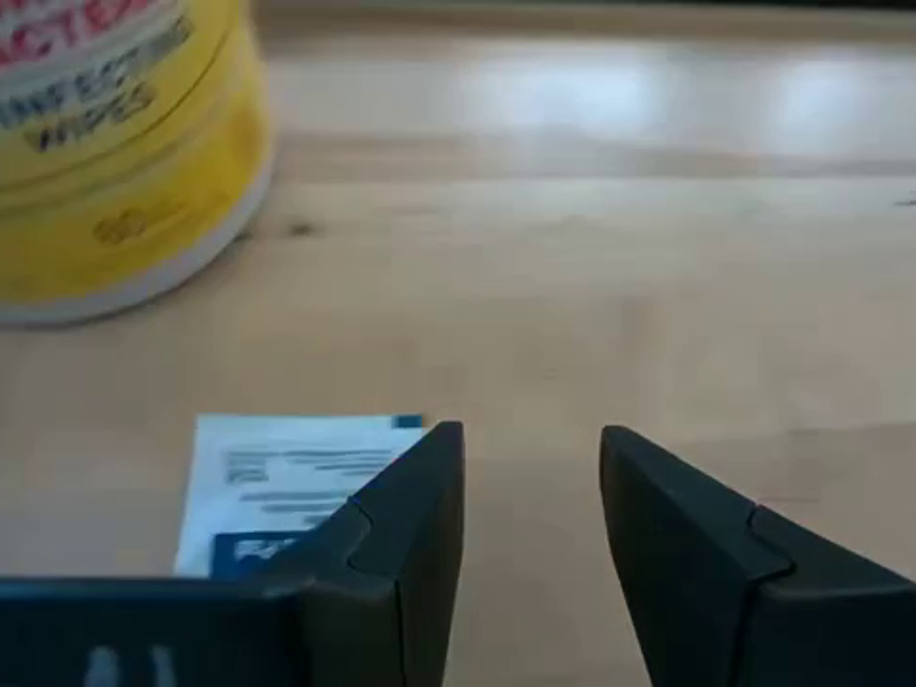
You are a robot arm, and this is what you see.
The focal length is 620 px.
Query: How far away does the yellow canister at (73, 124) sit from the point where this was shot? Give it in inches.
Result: About 4.5 inches
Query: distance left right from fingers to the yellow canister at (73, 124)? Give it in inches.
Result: 3.4 inches left
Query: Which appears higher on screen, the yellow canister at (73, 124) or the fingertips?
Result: The yellow canister at (73, 124)
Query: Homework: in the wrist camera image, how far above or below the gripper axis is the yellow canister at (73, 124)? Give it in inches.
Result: 2.2 inches up
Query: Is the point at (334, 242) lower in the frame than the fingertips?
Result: No
